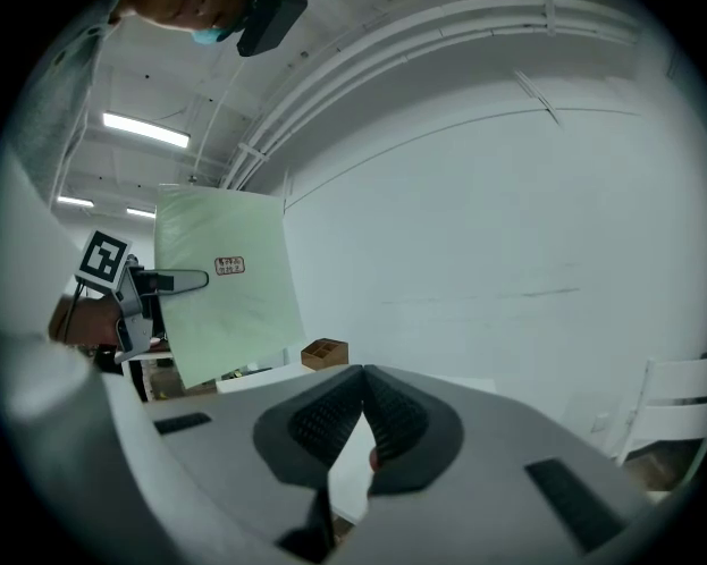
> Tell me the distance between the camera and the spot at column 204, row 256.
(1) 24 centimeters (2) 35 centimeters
(1) 24 centimeters
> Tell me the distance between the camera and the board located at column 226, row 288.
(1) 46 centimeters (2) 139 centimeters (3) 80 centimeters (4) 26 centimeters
(4) 26 centimeters
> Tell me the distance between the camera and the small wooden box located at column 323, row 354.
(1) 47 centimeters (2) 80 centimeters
(2) 80 centimeters
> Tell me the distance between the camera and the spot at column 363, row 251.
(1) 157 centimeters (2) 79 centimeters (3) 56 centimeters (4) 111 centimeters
(4) 111 centimeters
